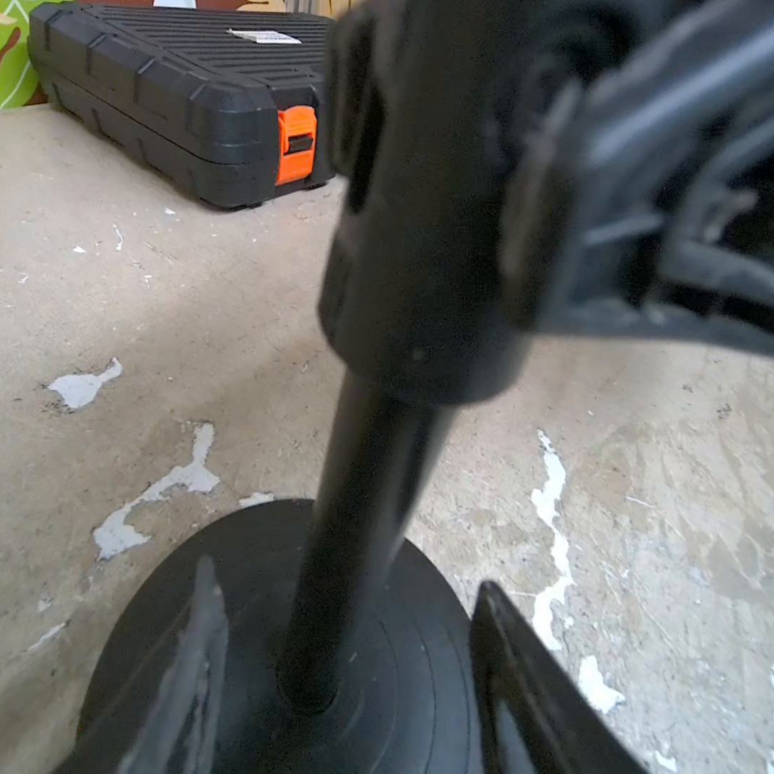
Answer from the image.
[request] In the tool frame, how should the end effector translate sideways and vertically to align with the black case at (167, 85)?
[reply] The gripper should go 12.5 cm to the left and 8.6 cm up.
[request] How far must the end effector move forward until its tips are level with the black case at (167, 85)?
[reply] I'd say 29.7 cm.
